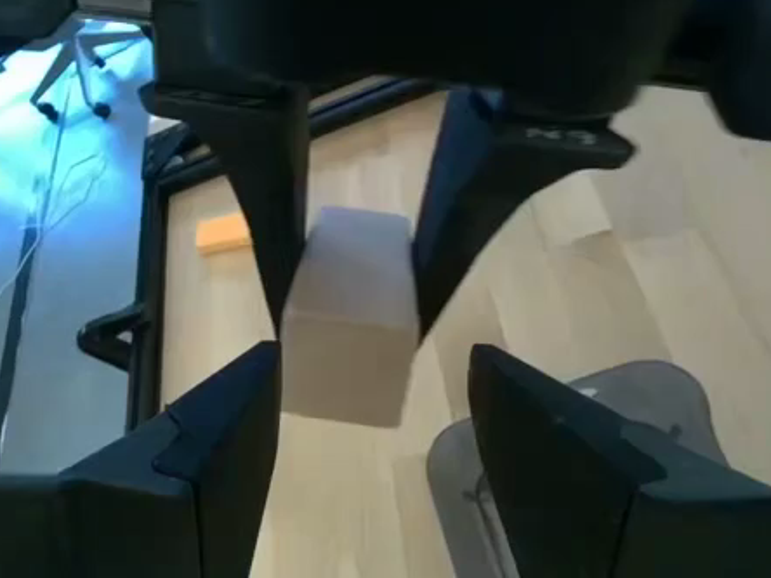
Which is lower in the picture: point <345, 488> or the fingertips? point <345, 488>
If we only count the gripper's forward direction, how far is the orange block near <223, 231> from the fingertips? 16.4 inches
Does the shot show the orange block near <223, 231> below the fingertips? no
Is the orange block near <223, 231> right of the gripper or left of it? left
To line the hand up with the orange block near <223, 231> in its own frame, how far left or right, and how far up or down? 4.3 inches left, 3.6 inches down
